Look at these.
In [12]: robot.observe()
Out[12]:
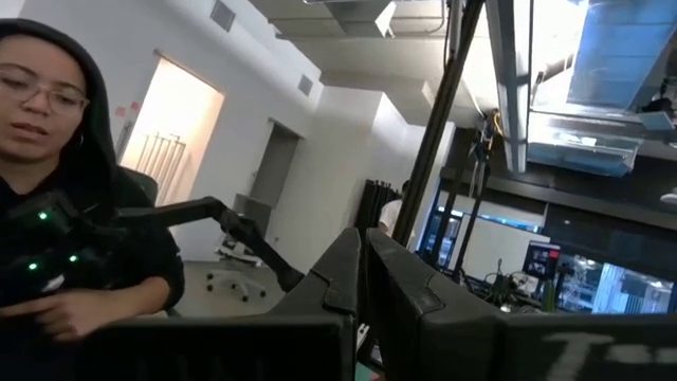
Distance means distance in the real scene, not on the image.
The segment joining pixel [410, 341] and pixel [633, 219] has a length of 485 cm.
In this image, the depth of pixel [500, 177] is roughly 428 cm.
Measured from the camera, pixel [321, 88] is 477 cm away.
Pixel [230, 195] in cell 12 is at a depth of 404 cm.
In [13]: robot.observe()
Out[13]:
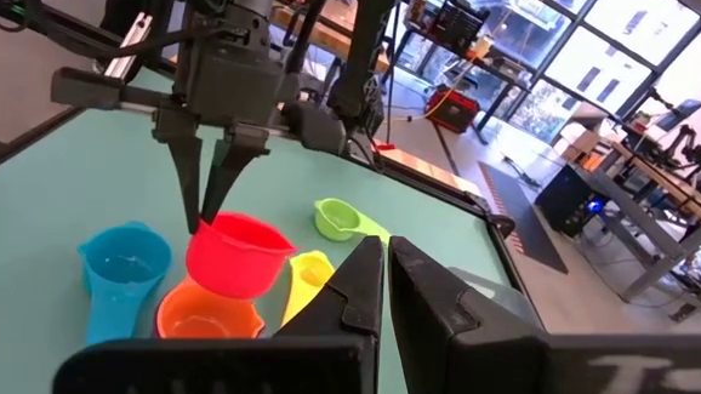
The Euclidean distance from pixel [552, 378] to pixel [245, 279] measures 27 cm.
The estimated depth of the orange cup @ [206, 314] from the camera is 36 cm.
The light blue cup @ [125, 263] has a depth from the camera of 38 cm.
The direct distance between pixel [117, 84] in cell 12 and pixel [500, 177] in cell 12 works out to 427 cm.
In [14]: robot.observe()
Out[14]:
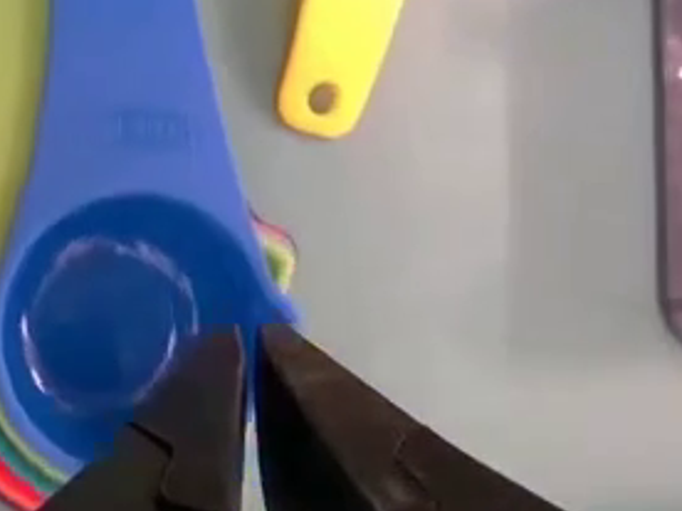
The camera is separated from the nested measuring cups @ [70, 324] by 15 cm.
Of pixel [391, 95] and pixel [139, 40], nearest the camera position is pixel [139, 40].
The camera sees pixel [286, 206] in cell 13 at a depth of 59 cm.
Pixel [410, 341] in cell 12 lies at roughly 6 cm from the camera.
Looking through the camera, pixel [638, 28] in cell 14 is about 36 cm away.
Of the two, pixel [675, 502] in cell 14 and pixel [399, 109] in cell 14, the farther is pixel [675, 502] in cell 14.
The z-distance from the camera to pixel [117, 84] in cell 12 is 300 cm.
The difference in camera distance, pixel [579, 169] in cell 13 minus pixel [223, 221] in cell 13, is 331 cm.
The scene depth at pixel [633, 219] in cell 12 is 367 cm.
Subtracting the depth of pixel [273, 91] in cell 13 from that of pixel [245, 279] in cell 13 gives 4 cm.
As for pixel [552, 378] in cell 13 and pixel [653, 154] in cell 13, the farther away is pixel [653, 154] in cell 13.
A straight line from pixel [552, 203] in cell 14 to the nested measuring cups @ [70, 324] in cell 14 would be 22 cm long.
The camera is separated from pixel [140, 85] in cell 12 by 313 cm.
